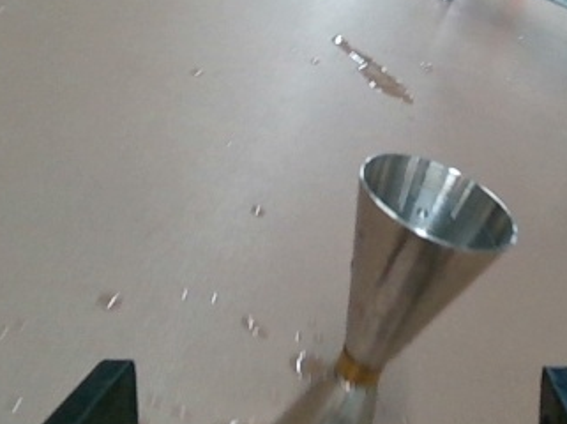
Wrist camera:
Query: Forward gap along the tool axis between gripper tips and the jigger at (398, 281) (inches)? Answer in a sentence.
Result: The axial distance from the jaws to the jigger at (398, 281) is 0.8 in.
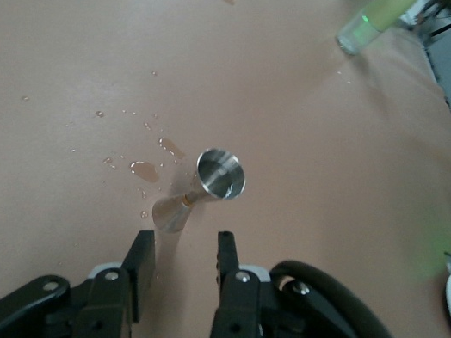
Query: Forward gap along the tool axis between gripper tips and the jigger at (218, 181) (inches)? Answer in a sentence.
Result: The axial distance from the jaws to the jigger at (218, 181) is 5.5 in.
